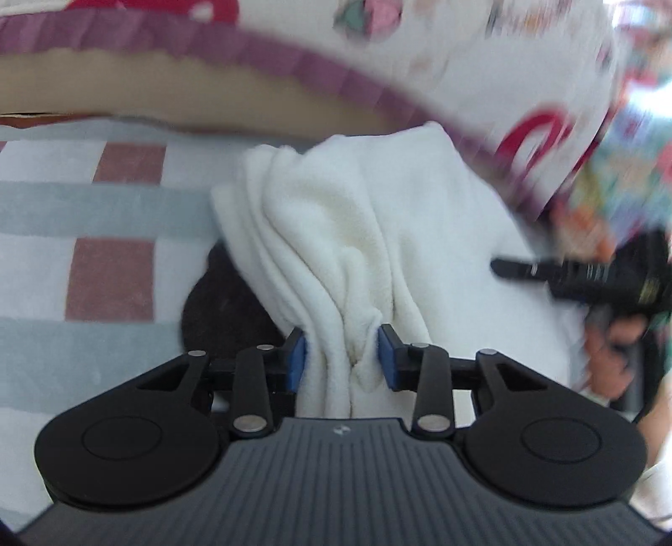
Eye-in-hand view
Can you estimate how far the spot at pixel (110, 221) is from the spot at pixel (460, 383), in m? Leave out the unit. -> 0.274
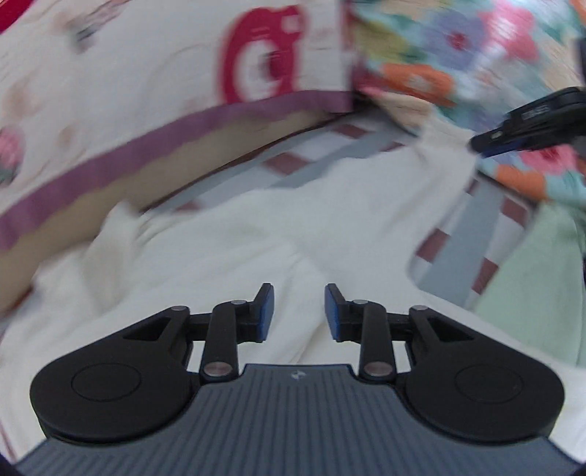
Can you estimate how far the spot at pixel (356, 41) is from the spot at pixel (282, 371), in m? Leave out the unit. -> 0.672
